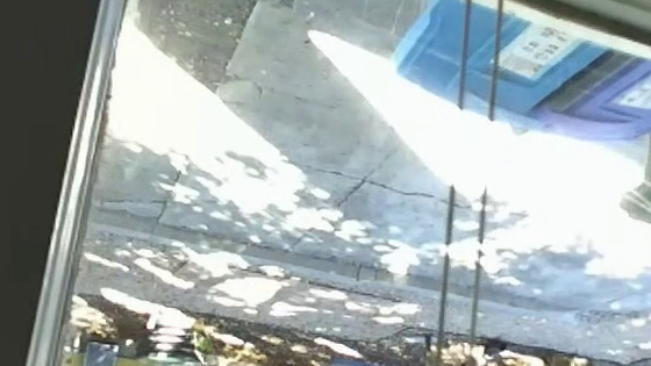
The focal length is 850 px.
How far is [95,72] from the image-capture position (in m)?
0.257

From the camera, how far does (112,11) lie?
273mm

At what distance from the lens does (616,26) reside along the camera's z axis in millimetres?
342

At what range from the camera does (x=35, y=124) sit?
0.235m

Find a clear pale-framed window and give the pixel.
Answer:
(545, 285)

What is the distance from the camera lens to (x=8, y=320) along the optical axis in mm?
210

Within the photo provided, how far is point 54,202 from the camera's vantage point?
0.745 ft
